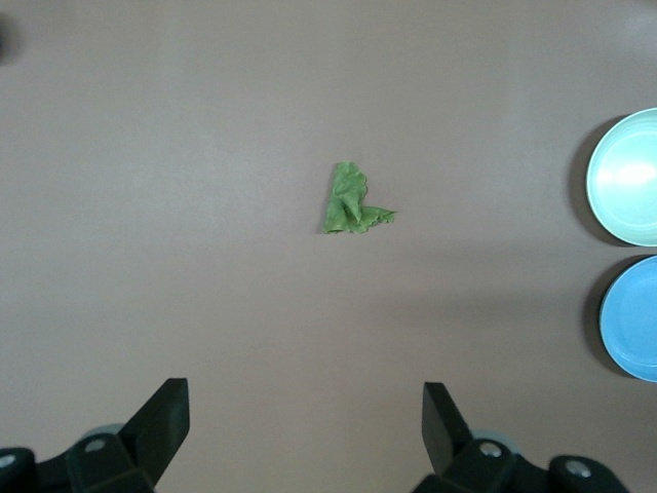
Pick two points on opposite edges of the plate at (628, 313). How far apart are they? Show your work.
Actual span ~ 15.7 cm
Opposite edges: (628, 269), (628, 372)
Apparent span = 372 - 269 = 103 px
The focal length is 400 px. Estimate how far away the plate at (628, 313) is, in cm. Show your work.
Depth = focal length * actual span / apparent span = 400 * 15.7 / 103 = 61.0 cm
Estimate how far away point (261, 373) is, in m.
0.64
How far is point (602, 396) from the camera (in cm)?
62.5
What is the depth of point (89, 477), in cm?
9.6
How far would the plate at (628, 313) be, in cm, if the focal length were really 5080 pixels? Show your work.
Depth = focal length * actual span / apparent span = 5080 * 15.7 / 103 = 774.3 cm
